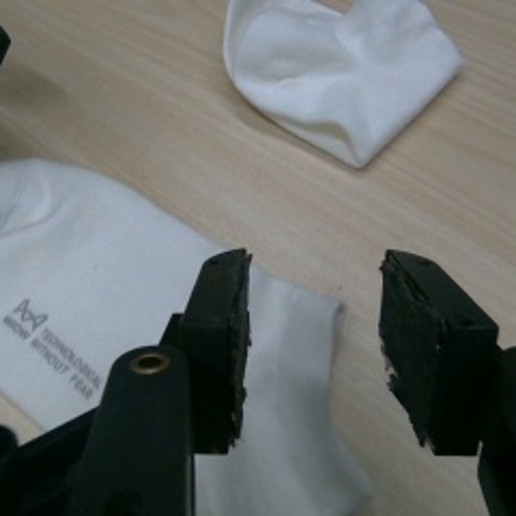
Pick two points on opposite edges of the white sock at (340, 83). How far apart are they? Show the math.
Physical span ≈ 9.2 cm
Edge pixels: (235, 83), (446, 83)
Apparent span = 446 - 235 = 211 px
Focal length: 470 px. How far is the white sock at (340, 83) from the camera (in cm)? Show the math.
Depth = focal length × physical span / apparent span = 470 × 9.2 / 211 = 20.5 cm
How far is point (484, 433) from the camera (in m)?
0.071
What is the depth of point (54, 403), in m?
0.144
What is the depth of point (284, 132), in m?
0.202
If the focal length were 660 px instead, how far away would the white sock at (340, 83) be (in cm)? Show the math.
Depth = focal length × physical span / apparent span = 660 × 9.2 / 211 = 28.8 cm
